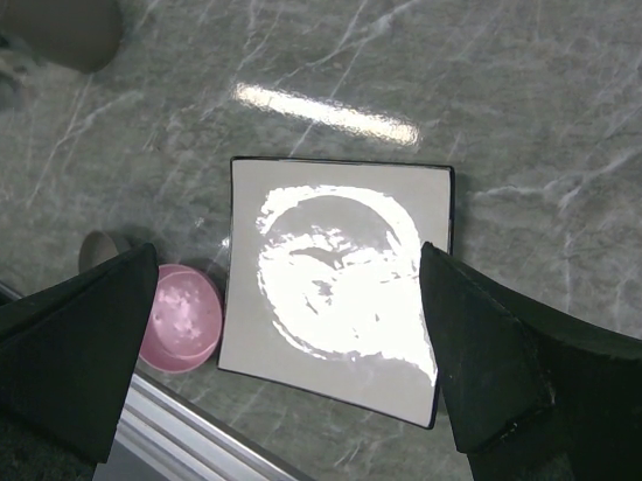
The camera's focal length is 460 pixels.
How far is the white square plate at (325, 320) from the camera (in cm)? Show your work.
Actual span ≈ 21.1 cm
Edge pixels: (329, 395), (344, 164)
Span in the image = √((344 - 329)² + (395 - 164)²) = 231 px
Distance = focal length · actual span / span in the image = 460 · 21.1 / 231 = 42.0 cm
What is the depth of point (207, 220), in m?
0.497
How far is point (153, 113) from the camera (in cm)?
53.2
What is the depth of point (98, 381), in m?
0.107
